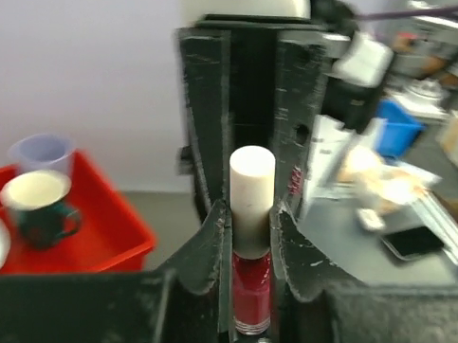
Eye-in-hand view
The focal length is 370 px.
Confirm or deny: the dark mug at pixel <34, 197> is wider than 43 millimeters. Yep
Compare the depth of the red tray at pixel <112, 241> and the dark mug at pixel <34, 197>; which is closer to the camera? The dark mug
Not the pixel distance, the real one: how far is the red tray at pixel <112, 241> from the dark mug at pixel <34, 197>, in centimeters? 15.3 centimeters
